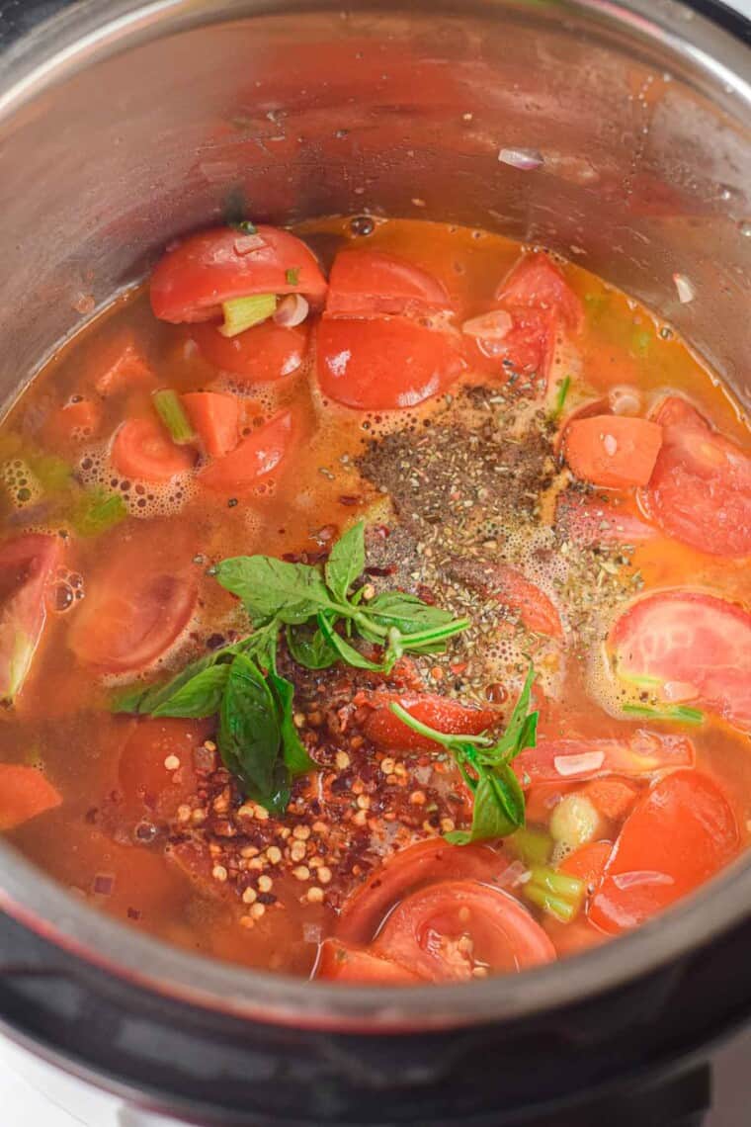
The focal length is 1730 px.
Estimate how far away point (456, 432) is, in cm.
51.3
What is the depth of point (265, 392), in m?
0.516
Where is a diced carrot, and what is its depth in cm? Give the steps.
Position in the image: (613, 450)
Edge pixels: (564, 448), (659, 451)
Apparent size = sqrt((659 - 564)^2 + (451 - 448)^2) = 95 px
Physical size ≈ 2.8 cm
Depth = focal length * physical size / apparent size = 1730 * 2.8 / 95 = 51.0 cm
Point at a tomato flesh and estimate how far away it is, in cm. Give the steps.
Position in the image: (232, 272)
Edge pixels: (151, 285), (315, 260)
Apparent size = sqrt((315 - 151)^2 + (285 - 260)^2) = 166 px
Physical size ≈ 4.9 cm
Depth = focal length * physical size / apparent size = 1730 * 4.9 / 166 = 51.1 cm
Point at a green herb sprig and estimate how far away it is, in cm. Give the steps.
Position in the image: (307, 644)
Edge pixels: (138, 715), (398, 593)
Apparent size = sqrt((398 - 138)^2 + (715 - 593)^2) = 287 px
Physical size ≈ 7.8 cm
Depth = focal length * physical size / apparent size = 1730 * 7.8 / 287 = 47.0 cm
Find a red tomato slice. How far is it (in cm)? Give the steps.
Position in the image: (602, 757)
Edge pixels: (514, 764), (692, 750)
Apparent size = sqrt((692 - 514)^2 + (764 - 750)^2) = 179 px
Physical size ≈ 4.9 cm
Depth = focal length * physical size / apparent size = 1730 * 4.9 / 179 = 47.4 cm
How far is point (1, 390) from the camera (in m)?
0.509
